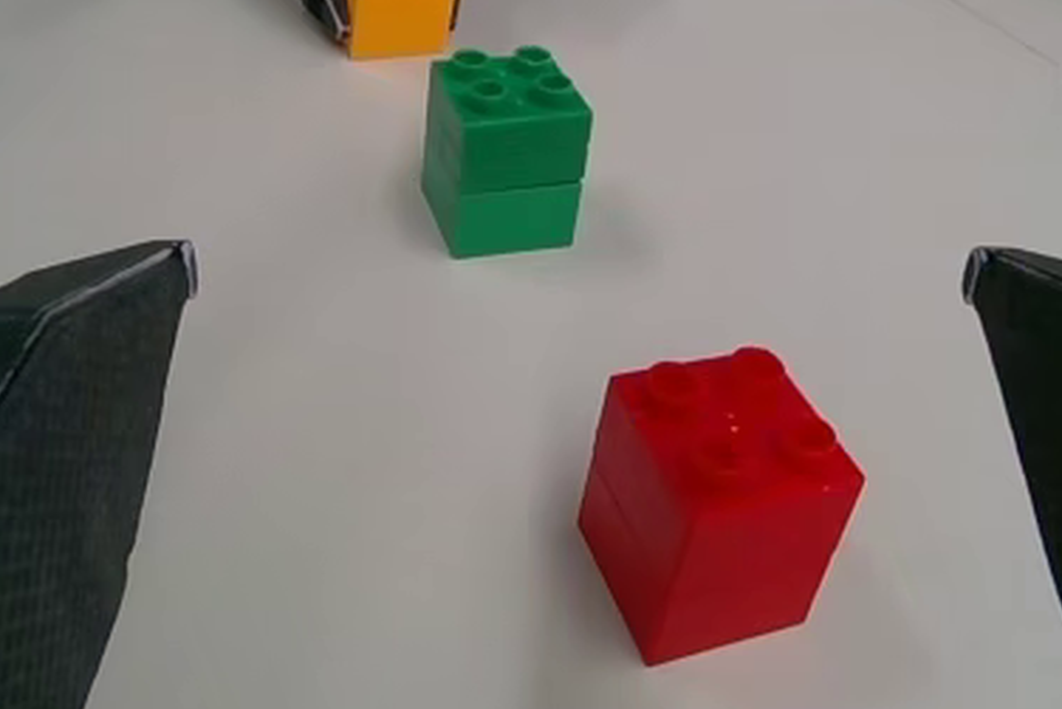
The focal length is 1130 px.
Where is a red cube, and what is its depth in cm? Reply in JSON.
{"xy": [727, 487], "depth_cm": 16.3}
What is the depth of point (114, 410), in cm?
8.2
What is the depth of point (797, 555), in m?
0.173
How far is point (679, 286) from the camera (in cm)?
26.4
